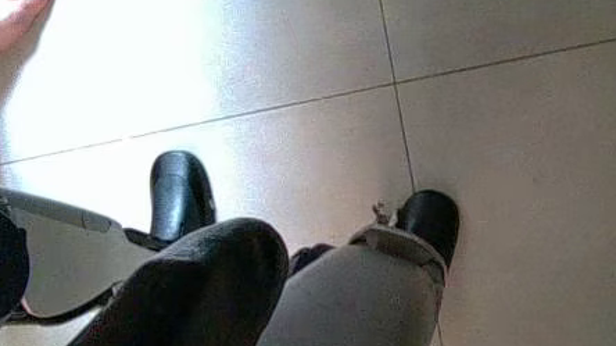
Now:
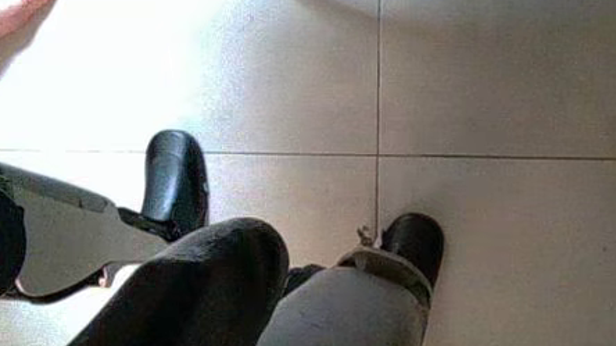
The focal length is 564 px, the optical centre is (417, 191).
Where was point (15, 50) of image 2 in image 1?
[24, 59]
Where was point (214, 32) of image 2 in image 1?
out of view
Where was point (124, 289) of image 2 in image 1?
on the gripper
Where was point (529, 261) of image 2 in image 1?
[568, 158]
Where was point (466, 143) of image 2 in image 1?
[481, 53]
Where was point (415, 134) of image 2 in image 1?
[428, 54]
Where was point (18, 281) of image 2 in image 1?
moved
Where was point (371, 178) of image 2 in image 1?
[393, 108]
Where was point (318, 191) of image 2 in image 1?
[344, 132]
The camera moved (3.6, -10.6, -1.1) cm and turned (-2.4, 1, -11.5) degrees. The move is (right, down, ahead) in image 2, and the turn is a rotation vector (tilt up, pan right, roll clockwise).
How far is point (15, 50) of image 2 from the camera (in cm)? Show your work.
In image 1: (24, 59)
Lens distortion: small
Corrected for the turn = (24, 59) rotated by (2.4, -1, 11.5) degrees = (41, -47)
Shift in y = -47 - 50 = -97 px
Pixels from centre = -47 - 191 = -238 px
Depth = (focal length * move down - pixels from centre * move ahead) / shift = (564 * (-10.6) - (-238) * (-1.1)) / (-97) = (-5978.4 - 261.8) / (-97) = -6240.2 / (-97) = 64.3 cm
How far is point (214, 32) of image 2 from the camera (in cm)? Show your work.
In image 1: out of view, so can't triangulate
Depth by eye ~ 62.1 cm
